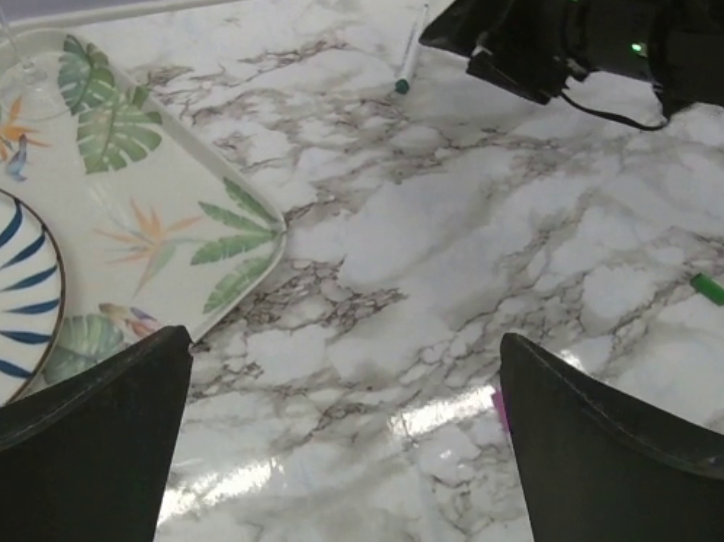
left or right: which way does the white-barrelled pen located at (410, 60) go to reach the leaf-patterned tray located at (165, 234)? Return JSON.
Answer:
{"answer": "left"}
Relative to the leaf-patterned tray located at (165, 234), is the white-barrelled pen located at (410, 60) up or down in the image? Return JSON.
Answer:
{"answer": "up"}
